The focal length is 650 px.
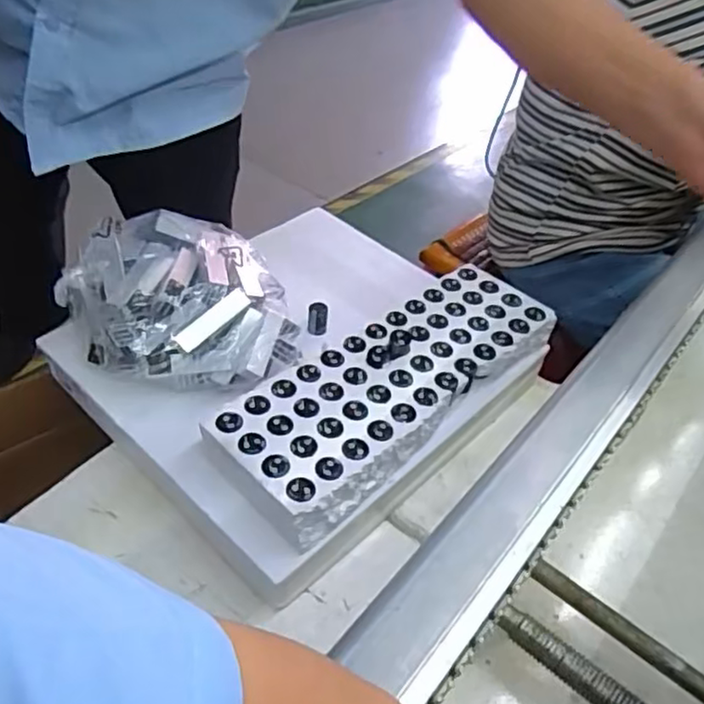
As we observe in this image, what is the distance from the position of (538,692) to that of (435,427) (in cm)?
26.3

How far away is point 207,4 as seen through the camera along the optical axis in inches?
24.22

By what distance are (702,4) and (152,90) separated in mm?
592

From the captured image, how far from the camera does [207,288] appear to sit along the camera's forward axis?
2.049 ft

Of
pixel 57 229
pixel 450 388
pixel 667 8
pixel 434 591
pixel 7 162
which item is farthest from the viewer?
pixel 57 229

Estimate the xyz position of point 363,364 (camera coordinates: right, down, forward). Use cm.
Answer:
(1.1, 1.2, 64.7)

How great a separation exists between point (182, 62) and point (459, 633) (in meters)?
0.602

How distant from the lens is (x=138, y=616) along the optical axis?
0.189 m

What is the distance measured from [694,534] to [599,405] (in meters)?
0.168

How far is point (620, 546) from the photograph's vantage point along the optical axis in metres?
0.509

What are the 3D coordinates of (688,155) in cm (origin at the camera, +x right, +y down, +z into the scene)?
(27.0, -15.8, 52.0)

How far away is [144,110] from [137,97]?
0.066ft

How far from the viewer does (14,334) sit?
4.282 feet

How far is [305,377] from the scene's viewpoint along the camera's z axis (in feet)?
2.056

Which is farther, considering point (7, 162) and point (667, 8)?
point (7, 162)

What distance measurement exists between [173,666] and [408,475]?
45.5 cm

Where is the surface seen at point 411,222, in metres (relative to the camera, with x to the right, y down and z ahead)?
(0.216, -0.468, 2.338)

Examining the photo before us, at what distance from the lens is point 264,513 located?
55.5 centimetres

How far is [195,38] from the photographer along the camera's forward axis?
645mm

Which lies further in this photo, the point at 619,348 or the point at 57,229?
the point at 57,229

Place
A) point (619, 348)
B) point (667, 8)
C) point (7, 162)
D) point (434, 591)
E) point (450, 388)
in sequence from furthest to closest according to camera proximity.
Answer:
point (7, 162) > point (667, 8) > point (450, 388) > point (619, 348) > point (434, 591)

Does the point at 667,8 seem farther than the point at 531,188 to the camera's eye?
No

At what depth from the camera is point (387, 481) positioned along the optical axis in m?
0.598
